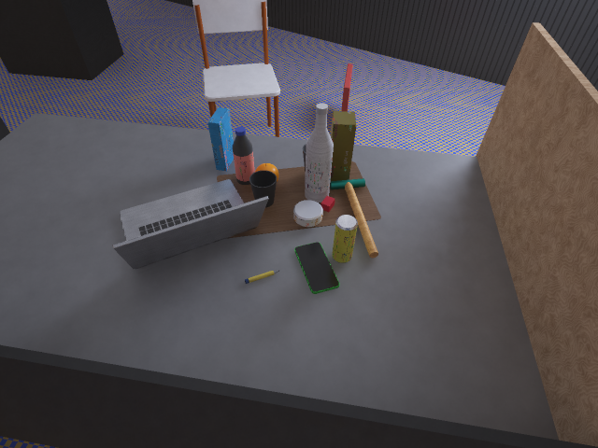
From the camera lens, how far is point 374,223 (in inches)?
42.84

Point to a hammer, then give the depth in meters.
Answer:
(357, 211), 1.086 meters

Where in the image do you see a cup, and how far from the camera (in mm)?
[263, 180], 1129 mm

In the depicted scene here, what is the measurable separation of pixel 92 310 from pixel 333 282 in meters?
0.577

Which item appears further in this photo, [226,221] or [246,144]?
[246,144]

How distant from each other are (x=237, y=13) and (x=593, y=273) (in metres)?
2.212

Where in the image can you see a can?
(307, 213)

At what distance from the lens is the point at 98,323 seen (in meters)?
0.856

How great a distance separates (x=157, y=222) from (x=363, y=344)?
65.1cm

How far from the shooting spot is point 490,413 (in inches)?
28.73

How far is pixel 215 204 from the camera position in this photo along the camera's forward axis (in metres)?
1.115

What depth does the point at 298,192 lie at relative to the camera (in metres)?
1.177

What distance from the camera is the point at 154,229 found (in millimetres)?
1044

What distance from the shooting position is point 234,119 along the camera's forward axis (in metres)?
2.831

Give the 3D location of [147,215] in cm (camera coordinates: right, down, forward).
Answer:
(-44.0, -2.6, 108.3)

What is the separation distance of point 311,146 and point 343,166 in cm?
18.7

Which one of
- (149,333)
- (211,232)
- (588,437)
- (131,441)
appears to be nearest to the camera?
(588,437)

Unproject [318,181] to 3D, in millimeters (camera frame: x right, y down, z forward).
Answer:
(56, -123, 1085)

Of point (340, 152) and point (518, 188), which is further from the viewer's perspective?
point (340, 152)

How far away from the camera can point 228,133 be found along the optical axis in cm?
121.3

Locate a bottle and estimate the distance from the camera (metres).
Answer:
[319, 158], 1.026 metres
